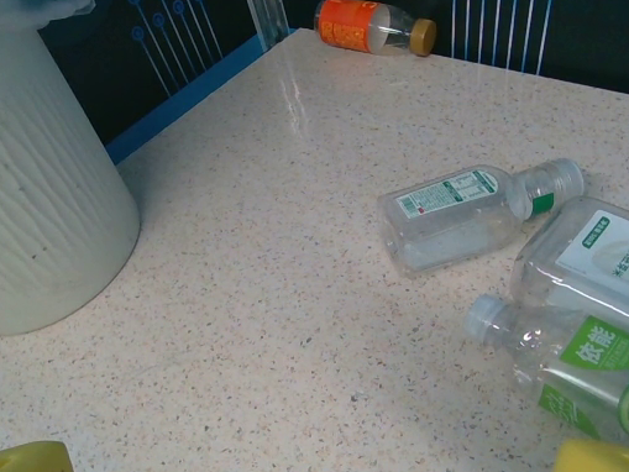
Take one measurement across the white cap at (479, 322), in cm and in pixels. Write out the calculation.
Physical size ≈ 3.2 cm
Opposite edges: (470, 337), (495, 297)
Size in the image = √((495 − 470)² + (337 − 297)²) = 47 px
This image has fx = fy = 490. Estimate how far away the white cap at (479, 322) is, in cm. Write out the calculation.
Distance = focal length × physical size / size in the image = 490 × 3.2 / 47 = 33.4 cm
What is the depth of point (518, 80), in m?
0.536
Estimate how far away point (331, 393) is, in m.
0.362
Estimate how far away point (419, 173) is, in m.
0.484
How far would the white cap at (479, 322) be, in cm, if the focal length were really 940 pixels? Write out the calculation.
Distance = focal length × physical size / size in the image = 940 × 3.2 / 47 = 64.0 cm
